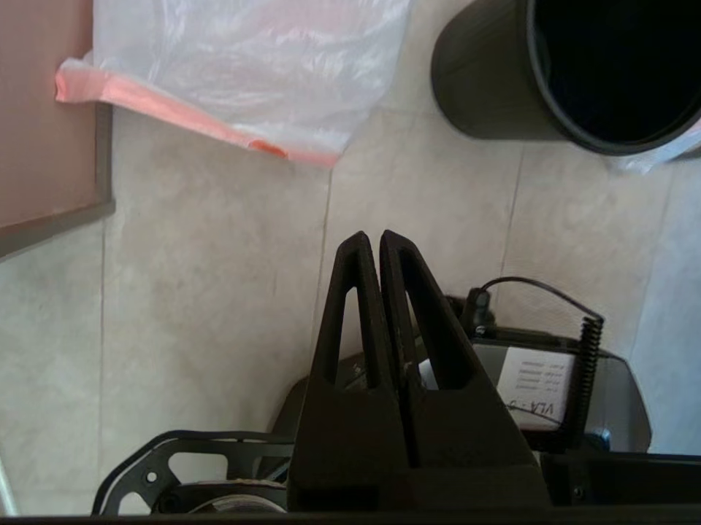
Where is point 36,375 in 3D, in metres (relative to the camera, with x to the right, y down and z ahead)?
(-0.439, 0.159, 0.639)

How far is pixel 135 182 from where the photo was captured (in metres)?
0.628

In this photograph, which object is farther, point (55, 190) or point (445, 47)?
point (445, 47)

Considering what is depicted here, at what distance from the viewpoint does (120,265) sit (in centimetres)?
63.9

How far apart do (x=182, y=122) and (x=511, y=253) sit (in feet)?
1.803

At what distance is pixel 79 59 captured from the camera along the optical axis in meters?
0.434

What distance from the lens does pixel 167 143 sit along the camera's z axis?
24.86 inches

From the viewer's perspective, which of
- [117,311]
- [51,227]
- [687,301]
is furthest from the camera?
[687,301]

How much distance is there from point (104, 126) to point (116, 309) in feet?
0.808

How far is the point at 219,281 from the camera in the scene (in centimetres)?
66.9

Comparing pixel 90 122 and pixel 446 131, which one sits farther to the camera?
pixel 446 131

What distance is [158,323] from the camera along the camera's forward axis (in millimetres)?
662

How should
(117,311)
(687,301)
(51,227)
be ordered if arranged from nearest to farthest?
1. (51,227)
2. (117,311)
3. (687,301)

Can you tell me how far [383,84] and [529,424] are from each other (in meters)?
0.436

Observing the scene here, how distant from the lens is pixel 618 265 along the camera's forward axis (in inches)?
32.79

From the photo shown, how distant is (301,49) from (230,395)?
487 mm

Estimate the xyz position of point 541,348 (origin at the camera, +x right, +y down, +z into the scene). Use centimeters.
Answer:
(21.0, 9.5, 53.0)

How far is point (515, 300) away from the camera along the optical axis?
77.4 centimetres

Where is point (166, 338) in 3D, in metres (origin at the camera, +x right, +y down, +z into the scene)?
(-0.264, 0.109, 0.667)

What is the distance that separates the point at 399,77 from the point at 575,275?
44.0 cm

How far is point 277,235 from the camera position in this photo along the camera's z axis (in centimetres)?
67.4

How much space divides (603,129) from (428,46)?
282 mm

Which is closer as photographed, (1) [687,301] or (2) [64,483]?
(2) [64,483]
